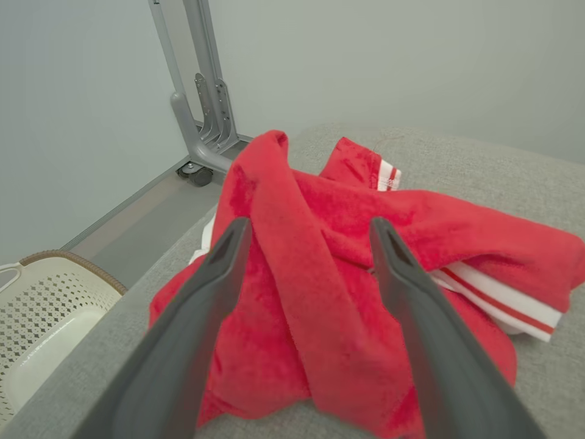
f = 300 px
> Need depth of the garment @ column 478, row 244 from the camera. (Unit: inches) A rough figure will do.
5 in
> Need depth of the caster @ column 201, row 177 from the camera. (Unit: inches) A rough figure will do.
33 in
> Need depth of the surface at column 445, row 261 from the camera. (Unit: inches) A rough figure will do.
6 in
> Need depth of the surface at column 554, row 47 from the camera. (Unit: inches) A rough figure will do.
17 in
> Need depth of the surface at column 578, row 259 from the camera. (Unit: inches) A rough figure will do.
6 in
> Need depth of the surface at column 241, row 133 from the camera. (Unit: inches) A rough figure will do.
35 in
